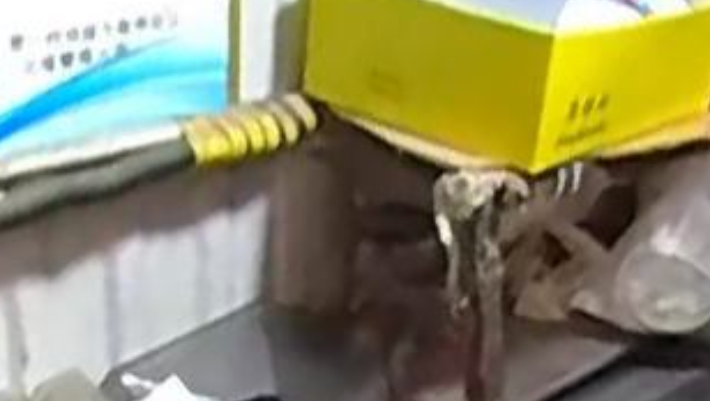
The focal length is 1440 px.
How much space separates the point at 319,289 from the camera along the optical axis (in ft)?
4.297

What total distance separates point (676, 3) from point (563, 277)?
11.70 inches

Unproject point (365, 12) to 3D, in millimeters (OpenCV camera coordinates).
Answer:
(9, -148, 1148)

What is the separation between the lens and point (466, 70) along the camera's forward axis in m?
1.124

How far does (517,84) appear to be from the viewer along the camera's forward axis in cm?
111.0

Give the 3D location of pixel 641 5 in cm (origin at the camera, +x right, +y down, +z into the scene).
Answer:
(24.8, -16.8, 124.1)

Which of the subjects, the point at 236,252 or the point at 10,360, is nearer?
the point at 10,360

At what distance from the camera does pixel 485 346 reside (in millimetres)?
1197

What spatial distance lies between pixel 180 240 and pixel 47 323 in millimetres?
134

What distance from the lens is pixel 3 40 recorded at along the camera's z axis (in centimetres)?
105.1

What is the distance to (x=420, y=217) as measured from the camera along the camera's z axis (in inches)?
49.41

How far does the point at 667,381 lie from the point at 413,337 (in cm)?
24.3

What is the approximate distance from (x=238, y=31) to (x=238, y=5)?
0.071 feet

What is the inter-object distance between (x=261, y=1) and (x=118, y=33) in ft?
0.613

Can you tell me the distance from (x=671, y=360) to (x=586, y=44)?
1.086ft

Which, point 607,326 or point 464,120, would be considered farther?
point 607,326

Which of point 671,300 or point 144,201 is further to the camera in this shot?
point 671,300

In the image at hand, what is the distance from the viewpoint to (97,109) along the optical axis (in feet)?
3.588

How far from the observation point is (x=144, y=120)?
44.37 inches

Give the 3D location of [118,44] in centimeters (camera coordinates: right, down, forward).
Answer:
(-17.8, -11.7, 111.0)

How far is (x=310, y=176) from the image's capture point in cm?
128.7
